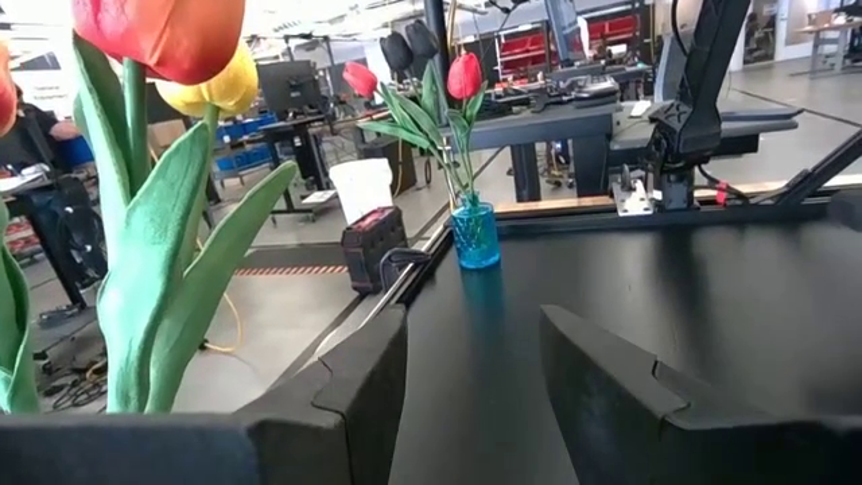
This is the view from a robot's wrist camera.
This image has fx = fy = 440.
whats the distance to the red tulip @ (465, 72) from the gripper fingers
=> Around 38.1cm.
Is the robot's tool lined up with the green leaf @ (144, 275), allowing 5cm of error?
=> Nope.
How far forward of the tool tip is the green leaf @ (144, 275), along the tool axis?
=> Around 1.3cm.
